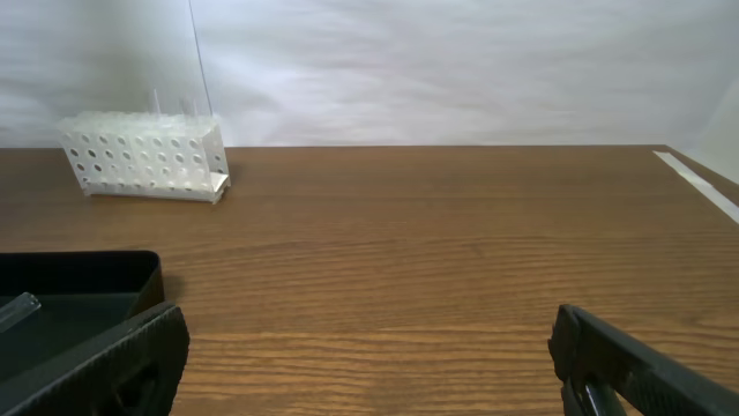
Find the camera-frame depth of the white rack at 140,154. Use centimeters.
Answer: It's about 44.5 centimeters away.
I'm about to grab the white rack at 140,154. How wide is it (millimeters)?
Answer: Looks like 104 millimeters.
